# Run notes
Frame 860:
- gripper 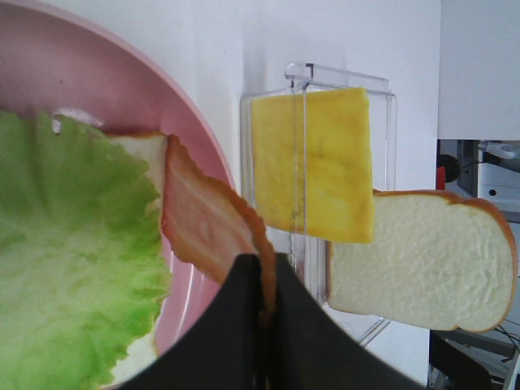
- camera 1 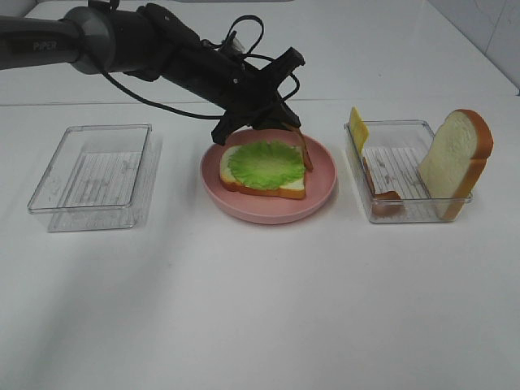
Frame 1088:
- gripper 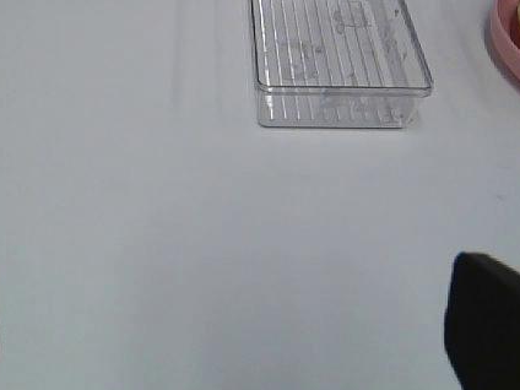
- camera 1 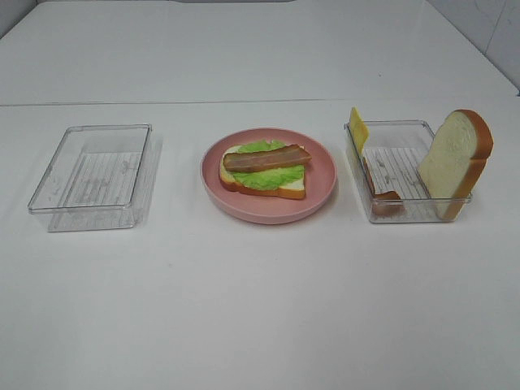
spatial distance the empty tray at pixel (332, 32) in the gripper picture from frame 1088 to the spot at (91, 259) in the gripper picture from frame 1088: 309 mm.
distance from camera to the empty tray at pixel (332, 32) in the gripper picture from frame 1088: 559 mm.
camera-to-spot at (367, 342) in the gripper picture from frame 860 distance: 311 mm.
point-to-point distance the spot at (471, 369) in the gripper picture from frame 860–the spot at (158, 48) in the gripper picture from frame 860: 2278 mm.
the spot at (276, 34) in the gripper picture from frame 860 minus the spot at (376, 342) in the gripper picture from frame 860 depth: -171 mm.
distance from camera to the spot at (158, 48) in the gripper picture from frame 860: 204 mm.
